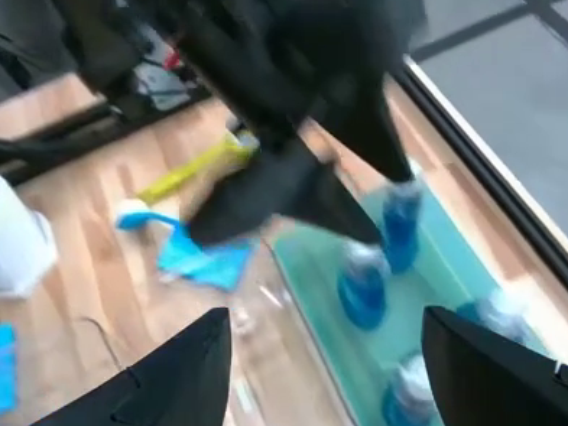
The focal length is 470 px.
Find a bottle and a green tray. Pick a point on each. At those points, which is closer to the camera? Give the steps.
Bottle: at (360, 283), depth ≈ 43.4 cm
Green tray: at (447, 279), depth ≈ 54.3 cm
Depths: 43.4 < 54.3
Answer: bottle
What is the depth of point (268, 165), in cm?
20.3
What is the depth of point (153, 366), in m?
0.075
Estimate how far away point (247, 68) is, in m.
0.217
